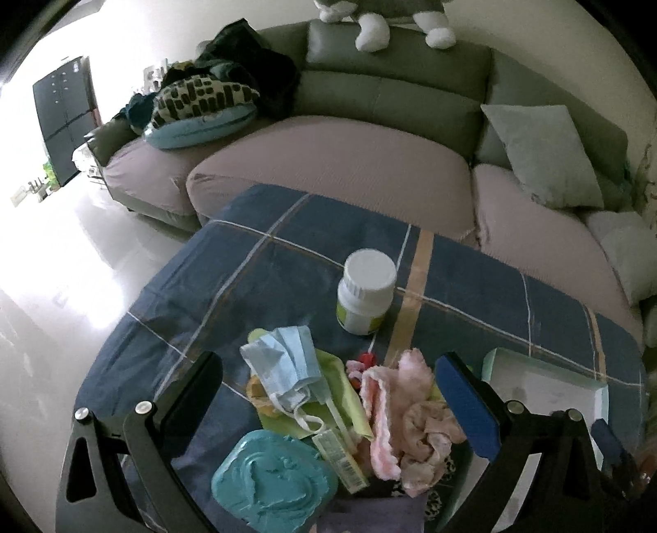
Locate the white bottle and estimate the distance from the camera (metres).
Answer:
[366,297], 0.225 metres

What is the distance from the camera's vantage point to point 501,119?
53.0 centimetres

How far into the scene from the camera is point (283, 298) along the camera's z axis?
30.9 centimetres

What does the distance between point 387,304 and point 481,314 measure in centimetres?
16.2

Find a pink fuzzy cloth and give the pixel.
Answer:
(394, 414)

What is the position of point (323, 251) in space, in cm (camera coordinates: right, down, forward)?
(-0.6, -4.4, 35.8)

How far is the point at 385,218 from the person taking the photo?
417 mm

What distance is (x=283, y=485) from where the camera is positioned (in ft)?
0.426

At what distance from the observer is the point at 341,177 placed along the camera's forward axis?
19.79 inches

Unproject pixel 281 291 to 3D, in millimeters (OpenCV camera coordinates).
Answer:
(-57, 12, 314)

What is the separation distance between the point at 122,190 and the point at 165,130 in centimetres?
43.2

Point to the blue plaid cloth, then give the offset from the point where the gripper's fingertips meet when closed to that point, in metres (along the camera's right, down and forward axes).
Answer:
(255, 279), offset (-0.094, -0.038, 0.188)

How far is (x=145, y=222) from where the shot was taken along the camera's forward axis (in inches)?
43.54

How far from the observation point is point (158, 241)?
1.013m

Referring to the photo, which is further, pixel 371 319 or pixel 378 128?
pixel 378 128

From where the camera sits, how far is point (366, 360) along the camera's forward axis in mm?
239

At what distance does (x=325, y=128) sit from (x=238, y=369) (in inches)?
28.34

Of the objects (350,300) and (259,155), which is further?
(259,155)

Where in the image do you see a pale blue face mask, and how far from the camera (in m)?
(288, 365), 0.227 m

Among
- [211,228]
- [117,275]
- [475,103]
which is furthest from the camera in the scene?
[117,275]

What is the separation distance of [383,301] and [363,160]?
44.2 centimetres
